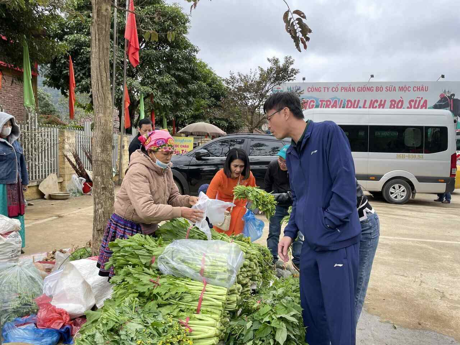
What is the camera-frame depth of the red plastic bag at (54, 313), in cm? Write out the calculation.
Opposite edges: (36, 316), (69, 316)
Physical span parallel to the image plane ~ 28.0 cm
Apparent span = 69 - 36 = 33 px
Focal length ~ 330 px
Depth = focal length * physical span / apparent span = 330 * 28.0 / 33 = 280.0 cm
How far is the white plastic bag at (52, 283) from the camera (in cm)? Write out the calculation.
Opposite edges: (61, 268), (49, 296)
Physical span parallel to the image plane ~ 27.9 cm
Apparent span = sqrt((61 - 49)**2 + (296 - 268)**2) = 30 px
Depth = focal length * physical span / apparent span = 330 * 27.9 / 30 = 306.9 cm
